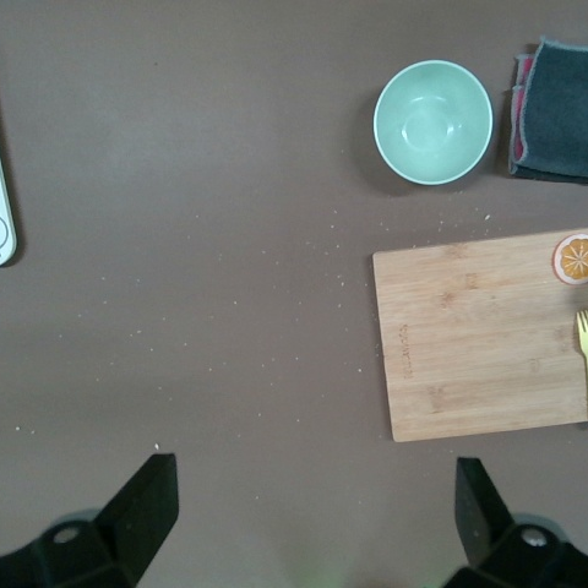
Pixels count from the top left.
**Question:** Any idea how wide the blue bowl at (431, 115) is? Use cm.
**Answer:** I'd estimate 11.9 cm.

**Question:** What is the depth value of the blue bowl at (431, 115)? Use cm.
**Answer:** The blue bowl at (431, 115) sits about 51.1 cm away.

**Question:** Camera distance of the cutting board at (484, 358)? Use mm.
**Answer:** The camera is 567 mm from the cutting board at (484, 358).

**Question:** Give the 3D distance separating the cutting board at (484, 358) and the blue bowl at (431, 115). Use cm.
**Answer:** 28.4 cm or so.

